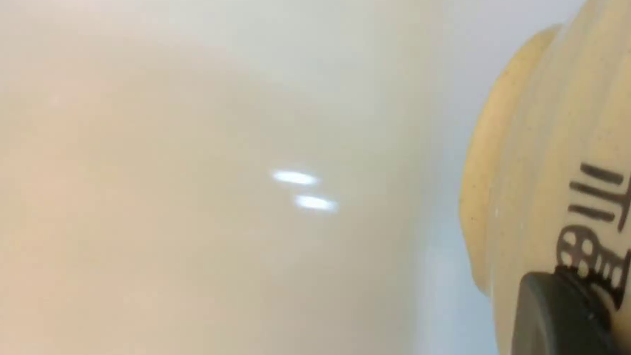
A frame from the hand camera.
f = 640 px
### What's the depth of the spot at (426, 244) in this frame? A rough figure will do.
Around 14 inches

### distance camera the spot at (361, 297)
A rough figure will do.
Around 13 inches

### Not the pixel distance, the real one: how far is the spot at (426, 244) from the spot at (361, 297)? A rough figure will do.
Around 2 inches

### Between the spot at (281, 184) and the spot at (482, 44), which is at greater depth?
The spot at (482, 44)

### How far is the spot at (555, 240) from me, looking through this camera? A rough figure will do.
Around 4 inches

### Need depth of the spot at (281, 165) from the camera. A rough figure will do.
Around 13 inches

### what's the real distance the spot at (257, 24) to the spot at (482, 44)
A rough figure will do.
Around 6 inches

